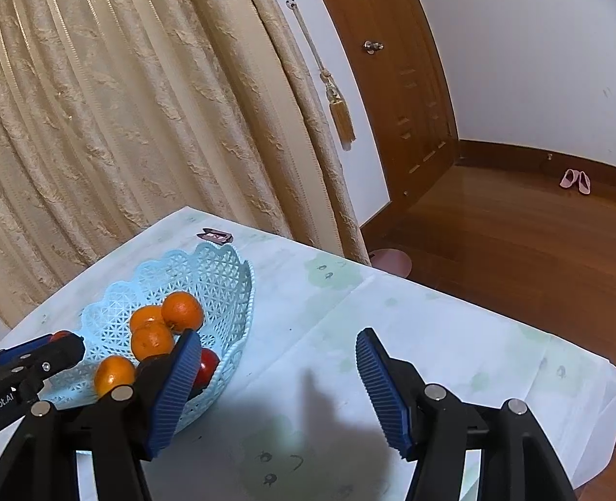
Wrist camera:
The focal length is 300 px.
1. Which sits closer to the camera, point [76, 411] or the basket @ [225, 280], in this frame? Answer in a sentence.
Point [76, 411] is closer to the camera.
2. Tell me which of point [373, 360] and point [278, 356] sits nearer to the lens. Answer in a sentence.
Point [373, 360] is the nearer one.
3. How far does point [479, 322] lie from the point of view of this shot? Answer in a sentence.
I'd say 17.2 cm.
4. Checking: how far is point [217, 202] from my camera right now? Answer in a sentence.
I'd say 84.6 cm.
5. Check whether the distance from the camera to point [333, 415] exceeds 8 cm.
yes
